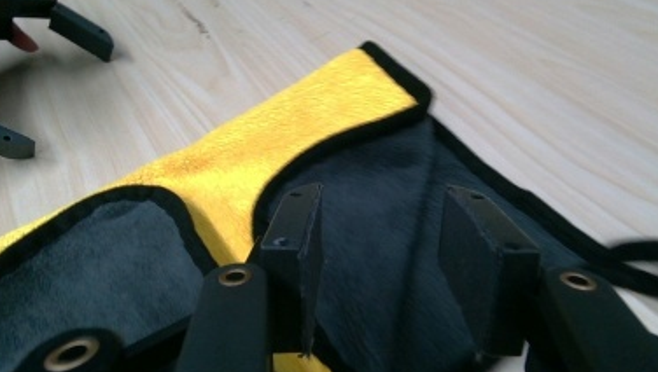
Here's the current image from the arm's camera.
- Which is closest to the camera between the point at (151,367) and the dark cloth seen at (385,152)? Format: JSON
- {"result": "point at (151,367)"}
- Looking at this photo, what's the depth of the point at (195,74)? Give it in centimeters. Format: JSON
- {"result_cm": 27.2}
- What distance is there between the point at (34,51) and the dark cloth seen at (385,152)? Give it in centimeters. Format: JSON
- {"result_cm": 27.6}
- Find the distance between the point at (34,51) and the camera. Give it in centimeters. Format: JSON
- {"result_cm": 28.8}
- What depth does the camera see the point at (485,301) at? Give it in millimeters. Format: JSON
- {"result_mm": 74}
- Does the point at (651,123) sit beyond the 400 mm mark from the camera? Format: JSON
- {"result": false}
